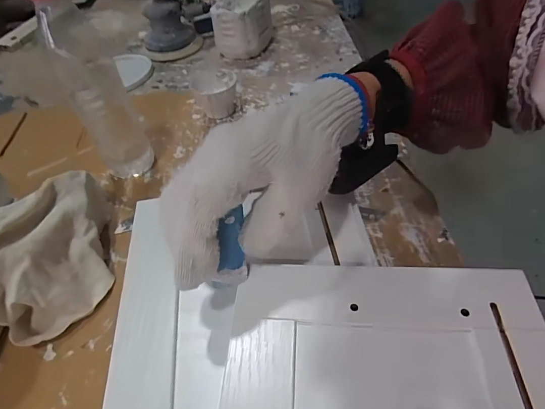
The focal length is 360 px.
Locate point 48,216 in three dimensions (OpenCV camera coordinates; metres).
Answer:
(-0.198, 0.011, 0.313)

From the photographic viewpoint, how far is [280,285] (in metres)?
0.233

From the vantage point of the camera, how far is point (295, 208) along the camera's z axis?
19.9 cm

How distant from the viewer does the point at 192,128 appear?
50.5 centimetres

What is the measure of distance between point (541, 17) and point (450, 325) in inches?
8.03

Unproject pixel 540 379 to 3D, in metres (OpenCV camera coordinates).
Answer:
(0.138, 0.090, 0.189)

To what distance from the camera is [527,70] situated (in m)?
0.243

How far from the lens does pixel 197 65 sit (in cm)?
64.0

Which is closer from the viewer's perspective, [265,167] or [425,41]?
[265,167]

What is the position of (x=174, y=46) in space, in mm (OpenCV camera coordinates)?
(-178, -287, 653)

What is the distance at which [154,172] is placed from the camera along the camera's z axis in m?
0.450

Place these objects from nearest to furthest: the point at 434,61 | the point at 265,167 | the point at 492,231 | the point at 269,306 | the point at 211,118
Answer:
the point at 265,167 → the point at 269,306 → the point at 434,61 → the point at 211,118 → the point at 492,231

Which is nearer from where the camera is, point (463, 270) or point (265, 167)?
point (265, 167)

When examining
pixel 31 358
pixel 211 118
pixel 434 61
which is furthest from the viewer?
pixel 211 118

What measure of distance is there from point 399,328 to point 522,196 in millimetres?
1145

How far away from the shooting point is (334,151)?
208 mm

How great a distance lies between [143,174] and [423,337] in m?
0.363

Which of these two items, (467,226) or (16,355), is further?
(467,226)

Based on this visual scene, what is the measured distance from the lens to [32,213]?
29.8cm

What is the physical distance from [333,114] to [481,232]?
1196 millimetres

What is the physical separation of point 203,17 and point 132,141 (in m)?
0.401

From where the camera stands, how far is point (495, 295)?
0.716 feet

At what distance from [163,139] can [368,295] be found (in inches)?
14.56
